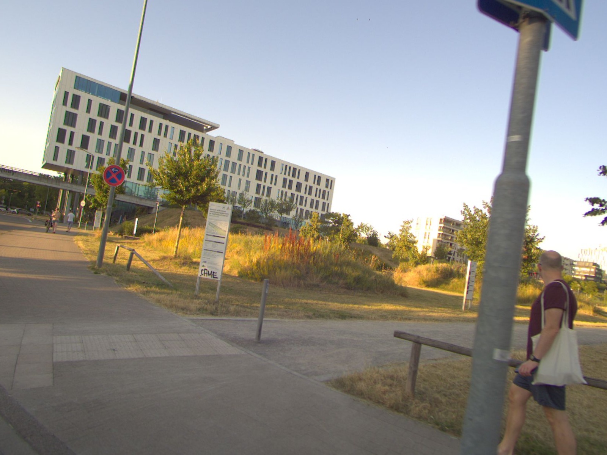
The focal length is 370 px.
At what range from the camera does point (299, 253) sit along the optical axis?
51.1 feet

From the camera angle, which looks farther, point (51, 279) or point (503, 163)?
point (51, 279)

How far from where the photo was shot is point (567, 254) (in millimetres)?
3151

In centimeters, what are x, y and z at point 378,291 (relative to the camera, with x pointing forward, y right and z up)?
(1644, 323, -268)

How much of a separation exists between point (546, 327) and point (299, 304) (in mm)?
7314

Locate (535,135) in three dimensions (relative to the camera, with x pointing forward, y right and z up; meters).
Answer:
(1.85, 1.11, 0.42)

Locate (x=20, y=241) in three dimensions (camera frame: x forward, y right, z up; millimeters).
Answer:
(15194, -11830, -569)

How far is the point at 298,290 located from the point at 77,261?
718 centimetres

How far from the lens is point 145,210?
7423 centimetres

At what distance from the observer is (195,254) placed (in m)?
19.4

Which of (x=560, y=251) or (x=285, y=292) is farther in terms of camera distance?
(x=285, y=292)

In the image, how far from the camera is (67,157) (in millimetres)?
71408

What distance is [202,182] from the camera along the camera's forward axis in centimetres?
1635

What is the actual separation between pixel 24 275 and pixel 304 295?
24.8 ft

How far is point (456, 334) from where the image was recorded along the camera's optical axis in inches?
374

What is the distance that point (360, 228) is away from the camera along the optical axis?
28250 mm

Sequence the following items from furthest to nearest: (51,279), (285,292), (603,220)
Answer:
(285,292) > (51,279) > (603,220)

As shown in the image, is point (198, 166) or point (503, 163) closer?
point (503, 163)

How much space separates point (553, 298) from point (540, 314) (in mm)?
151

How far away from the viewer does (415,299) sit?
1818 cm

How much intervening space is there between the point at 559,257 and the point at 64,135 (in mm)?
84976

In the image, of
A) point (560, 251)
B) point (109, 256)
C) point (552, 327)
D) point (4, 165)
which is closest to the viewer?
point (552, 327)

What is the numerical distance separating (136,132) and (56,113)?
14456mm
